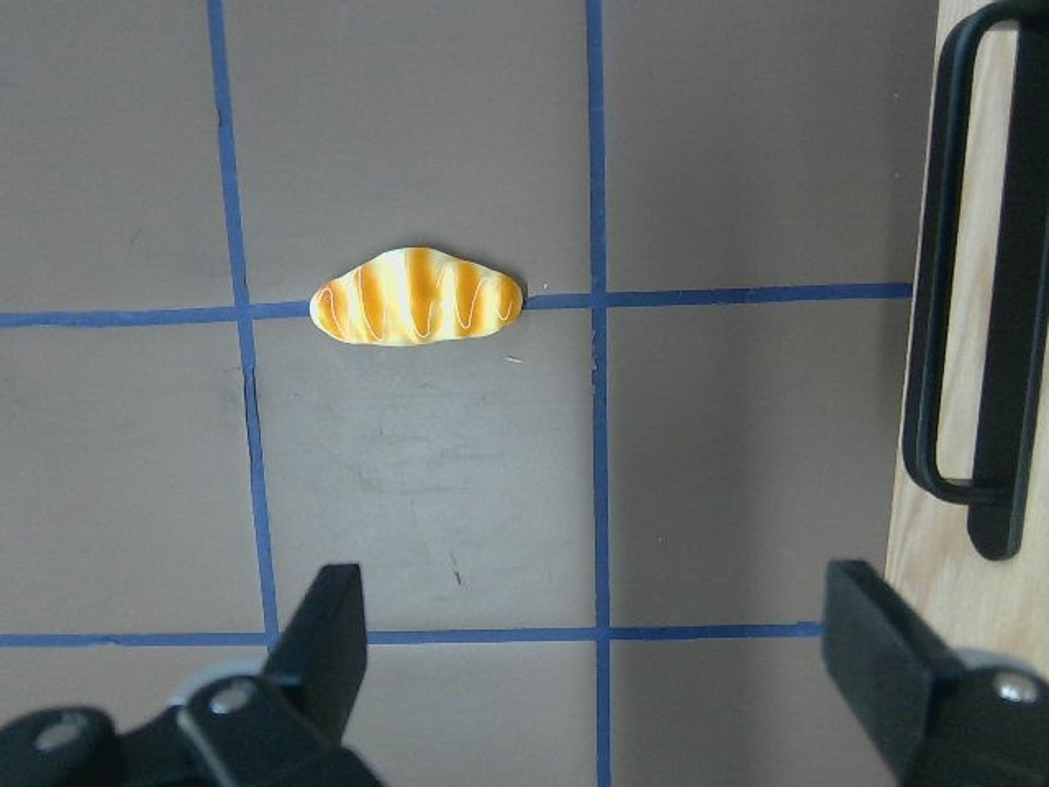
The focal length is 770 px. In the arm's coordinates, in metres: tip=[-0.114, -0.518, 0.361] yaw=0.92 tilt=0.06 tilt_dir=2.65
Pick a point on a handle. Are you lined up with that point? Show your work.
Handle: pixel (992, 487)
Going straight down, the gripper lands at: (572, 369)
Gap right in the picture: about 0.156 m
Gap up in the picture: about -0.020 m
Picture right, in the arm's axes = (cos(yaw), sin(yaw)) = (cos(0.92), sin(0.92)) = (0.606, 0.796)
Picture up, in the arm's axes = (-sin(yaw), cos(yaw)) = (-0.796, 0.606)
Move = gap right * picture right + gap up * picture up = 0.156 * (0.606, 0.796) + (-0.020) * (-0.796, 0.606) = (0.110, 0.112) m
New position = tip + move = (-0.114, -0.518) + (0.110, 0.112) = (-0.004, -0.406) m
Distance to move = sqrt(0.110^2 + 0.112^2) = 0.157 m
Lined up (within 0.02 m)? 0.157 >= 0.02, so no
